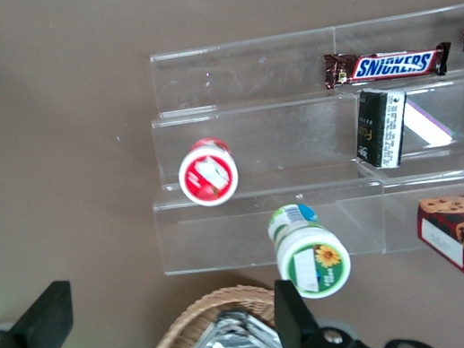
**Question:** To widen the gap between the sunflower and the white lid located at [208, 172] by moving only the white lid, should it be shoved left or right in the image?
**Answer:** left

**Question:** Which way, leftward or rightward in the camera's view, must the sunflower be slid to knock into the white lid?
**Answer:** leftward

